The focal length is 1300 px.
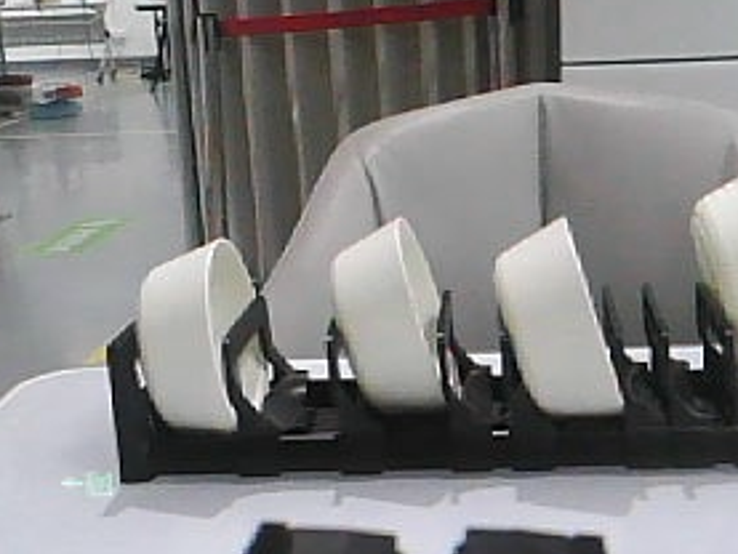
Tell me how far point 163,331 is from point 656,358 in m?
0.291

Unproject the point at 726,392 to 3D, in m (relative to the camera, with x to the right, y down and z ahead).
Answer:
(0.198, 0.064, 0.716)

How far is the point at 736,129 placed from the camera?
103.9cm

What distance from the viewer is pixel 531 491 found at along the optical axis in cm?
68.6

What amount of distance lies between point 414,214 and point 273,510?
41.8 cm

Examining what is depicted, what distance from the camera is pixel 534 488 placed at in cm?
68.9

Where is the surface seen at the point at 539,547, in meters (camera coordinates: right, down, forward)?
(0.015, 0.023, 0.112)

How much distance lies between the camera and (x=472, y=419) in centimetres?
71.3

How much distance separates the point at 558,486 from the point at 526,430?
0.036 meters

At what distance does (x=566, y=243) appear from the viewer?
71.2cm

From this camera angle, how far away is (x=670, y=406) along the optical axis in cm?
71.7

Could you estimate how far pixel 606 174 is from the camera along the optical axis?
105.7 cm

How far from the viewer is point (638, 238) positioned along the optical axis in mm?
1042

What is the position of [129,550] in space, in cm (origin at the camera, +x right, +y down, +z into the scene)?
(-11.9, 13.5, 64.9)

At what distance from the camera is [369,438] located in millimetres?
714

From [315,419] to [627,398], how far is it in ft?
0.619
